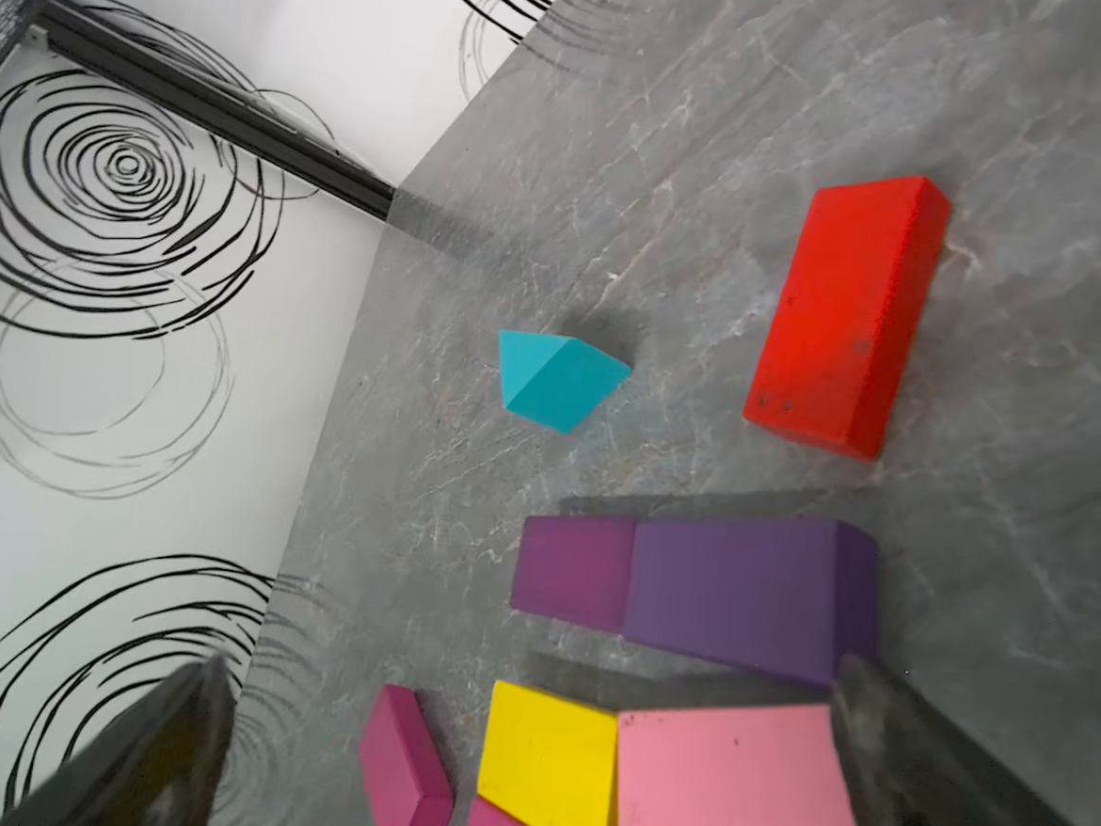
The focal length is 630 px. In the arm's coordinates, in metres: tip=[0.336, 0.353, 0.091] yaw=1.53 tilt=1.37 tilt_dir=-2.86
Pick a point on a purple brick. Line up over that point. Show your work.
Purple brick: pixel (749, 593)
Going straight down, the gripper lands at: (798, 744)
Offset right in the picture ≈ -0.003 m
Offset up in the picture ≈ 0.028 m
Picture right, in the arm's axes = (cos(yaw), sin(yaw)) = (cos(1.53), sin(1.53)) = (0.041, 0.999)
Picture up, in the arm's axes = (-sin(yaw), cos(yaw)) = (-0.999, 0.041)
Move = offset right * picture right + offset up * picture up = -0.003 * (0.041, 0.999) + 0.028 * (-0.999, 0.041) = (-0.028, -0.002) m
Goal = tip + move = (0.336, 0.353) + (-0.028, -0.002) = (0.308, 0.351) m
Distance to move = sqrt((-0.028)^2 + (-0.002)^2) = 0.028 m
Already lined up (within 0.02 m)? 0.028 >= 0.02, so no
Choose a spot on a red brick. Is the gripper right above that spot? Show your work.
Red brick: pixel (868, 251)
Going straight down, the gripper lands at: (798, 744)
Offset right in the picture ≈ 0.048 m
Offset up in the picture ≈ 0.086 m
Picture right, in the arm's axes = (cos(yaw), sin(yaw)) = (cos(1.53), sin(1.53)) = (0.041, 0.999)
Picture up, in the arm's axes = (-sin(yaw), cos(yaw)) = (-0.999, 0.041)
Move = offset right * picture right + offset up * picture up = 0.048 * (0.041, 0.999) + 0.086 * (-0.999, 0.041) = (-0.084, 0.051) m
Goal = tip + move = (0.336, 0.353) + (-0.084, 0.051) = (0.252, 0.404) m
Distance to move = sqrt((-0.084)^2 + 0.051^2) = 0.098 m
Lined up (within 0.02 m)? 0.098 >= 0.02, so no
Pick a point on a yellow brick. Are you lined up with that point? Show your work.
Yellow brick: pixel (548, 745)
Going straight down, the gripper lands at: (798, 744)
Offset right in the picture ≈ -0.079 m
Offset up in the picture ≈ 0.011 m
Picture right, in the arm's axes = (cos(yaw), sin(yaw)) = (cos(1.53), sin(1.53)) = (0.041, 0.999)
Picture up, in the arm's axes = (-sin(yaw), cos(yaw)) = (-0.999, 0.041)
Move = offset right * picture right + offset up * picture up = -0.079 * (0.041, 0.999) + 0.011 * (-0.999, 0.041) = (-0.014, -0.078) m
Goal = tip + move = (0.336, 0.353) + (-0.014, -0.078) = (0.322, 0.275) m
Distance to move = sqrt((-0.014)^2 + (-0.078)^2) = 0.079 m
Lined up (within 0.02 m)? 0.079 >= 0.02, so no
